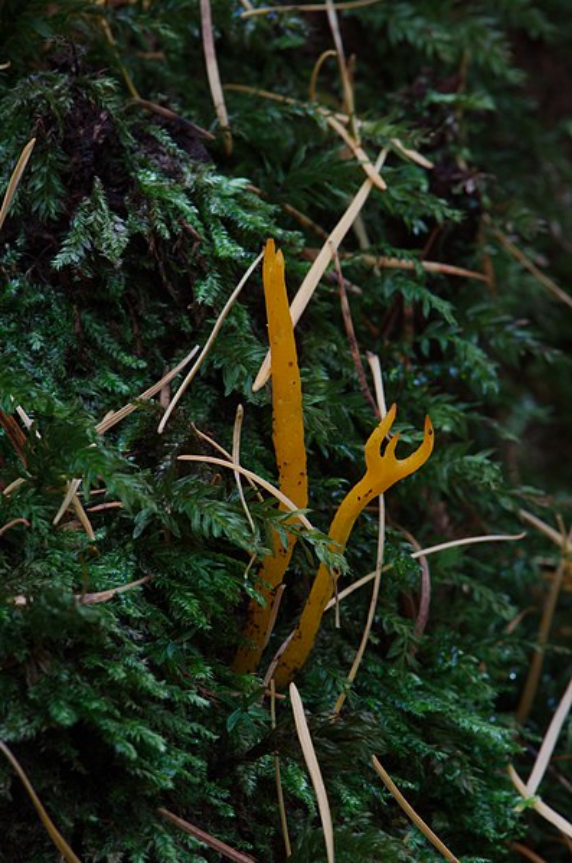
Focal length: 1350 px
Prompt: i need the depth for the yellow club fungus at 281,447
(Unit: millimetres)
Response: 150

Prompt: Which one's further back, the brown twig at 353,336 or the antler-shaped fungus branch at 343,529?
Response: brown twig

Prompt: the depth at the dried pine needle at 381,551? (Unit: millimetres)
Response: 164

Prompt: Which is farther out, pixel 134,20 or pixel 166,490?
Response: pixel 134,20

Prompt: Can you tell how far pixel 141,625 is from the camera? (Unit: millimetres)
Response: 149

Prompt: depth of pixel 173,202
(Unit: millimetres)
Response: 166

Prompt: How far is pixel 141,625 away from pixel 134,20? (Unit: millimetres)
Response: 85

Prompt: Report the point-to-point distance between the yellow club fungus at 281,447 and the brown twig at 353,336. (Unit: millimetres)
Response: 31

